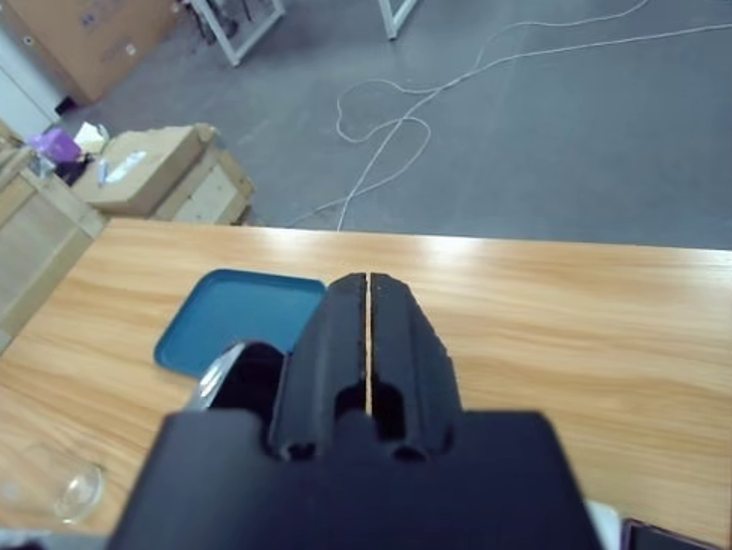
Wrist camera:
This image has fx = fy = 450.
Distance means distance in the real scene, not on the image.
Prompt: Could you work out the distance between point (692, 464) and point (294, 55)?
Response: about 3.222 m

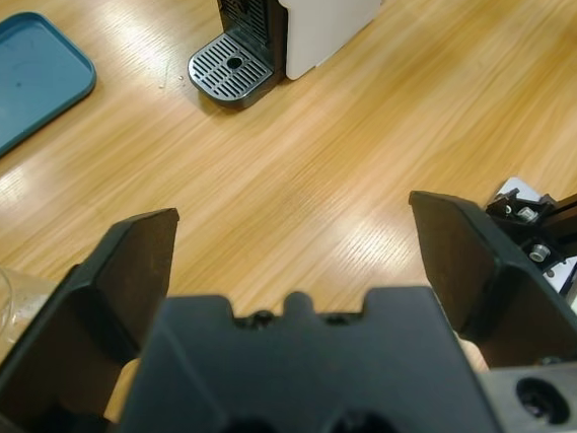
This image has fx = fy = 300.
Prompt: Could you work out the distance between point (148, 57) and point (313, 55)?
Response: about 0.208 m

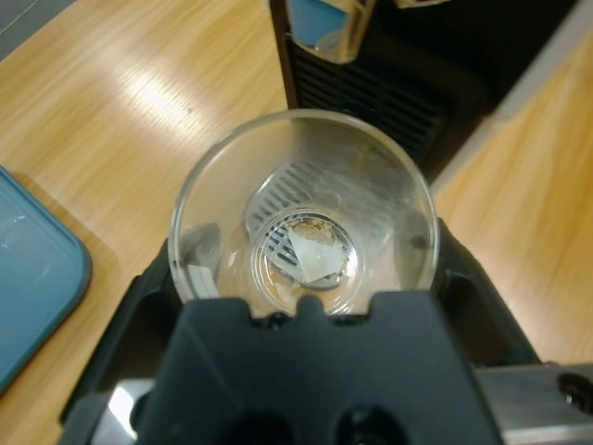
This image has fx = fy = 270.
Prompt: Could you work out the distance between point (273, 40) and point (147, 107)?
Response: about 0.130 m

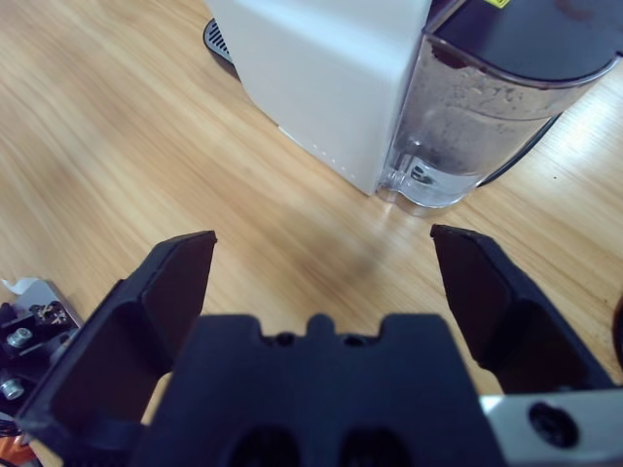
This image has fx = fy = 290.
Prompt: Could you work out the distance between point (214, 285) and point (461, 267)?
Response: about 0.229 m

